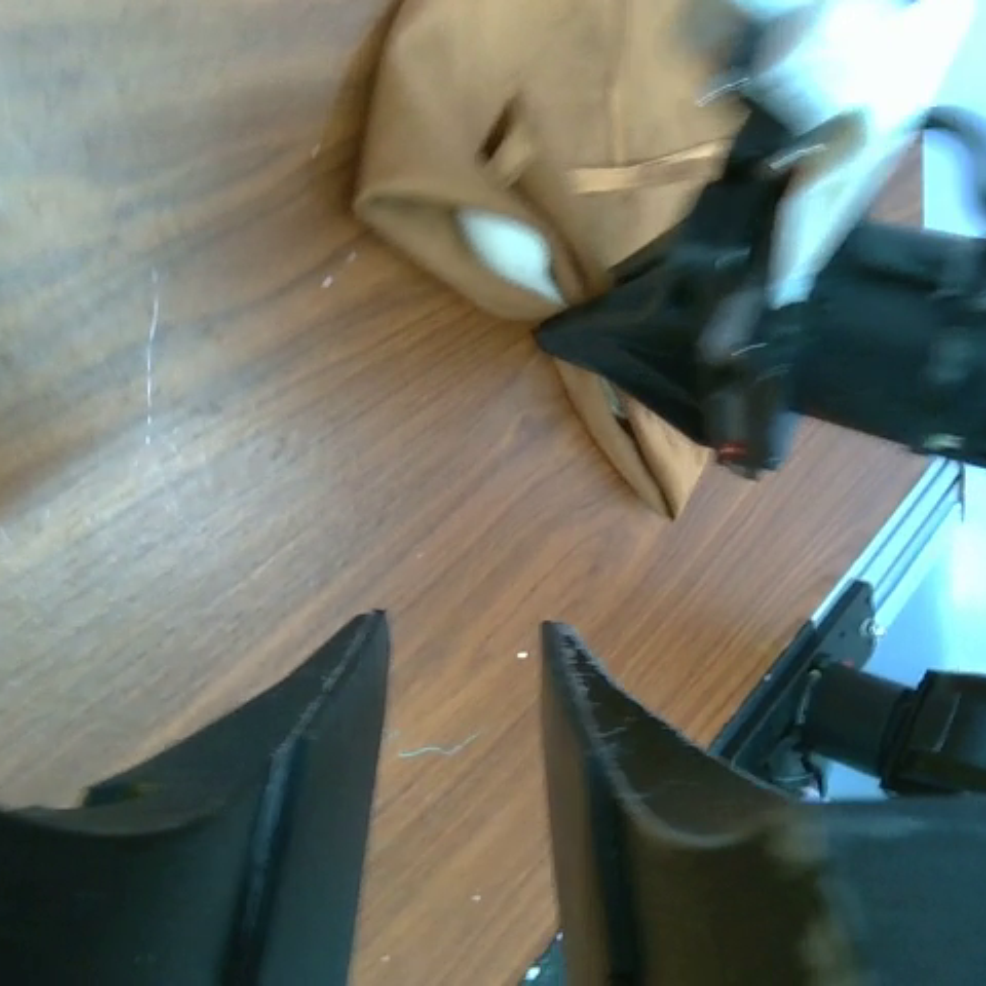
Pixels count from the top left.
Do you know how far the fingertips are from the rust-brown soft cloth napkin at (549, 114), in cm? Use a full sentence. Right now, the rust-brown soft cloth napkin at (549, 114) is 19.9 cm from the gripper tips.
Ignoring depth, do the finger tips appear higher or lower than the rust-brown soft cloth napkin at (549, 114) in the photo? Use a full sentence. The finger tips are lower in the photo.
